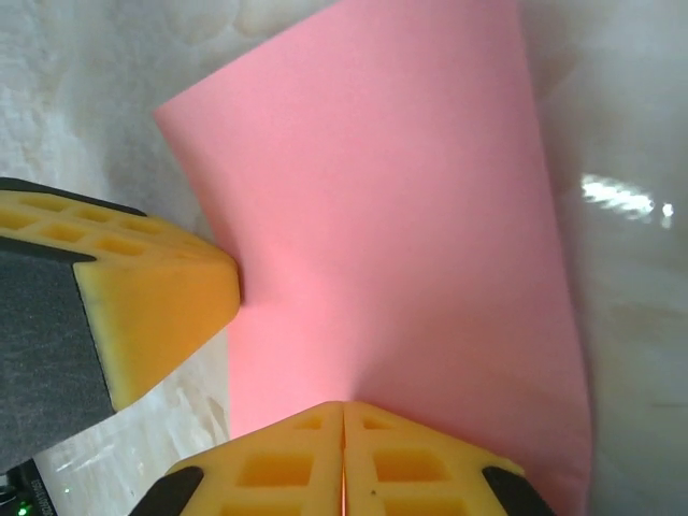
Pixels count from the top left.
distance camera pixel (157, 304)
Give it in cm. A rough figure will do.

approximately 9 cm

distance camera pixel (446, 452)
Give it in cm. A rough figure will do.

approximately 7 cm

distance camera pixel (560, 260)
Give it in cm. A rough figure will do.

approximately 6 cm

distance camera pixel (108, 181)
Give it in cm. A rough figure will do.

approximately 16 cm

